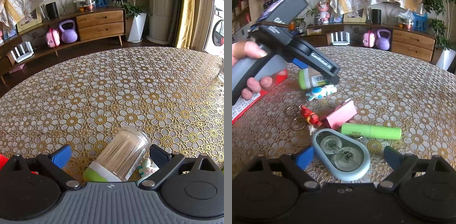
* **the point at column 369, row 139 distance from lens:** 17.3 cm
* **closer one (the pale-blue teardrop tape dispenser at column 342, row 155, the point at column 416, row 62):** the pale-blue teardrop tape dispenser at column 342, row 155
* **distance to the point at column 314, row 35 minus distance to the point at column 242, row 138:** 137.1 cm
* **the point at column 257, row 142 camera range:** 17.8 cm
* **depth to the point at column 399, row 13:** 107.7 cm
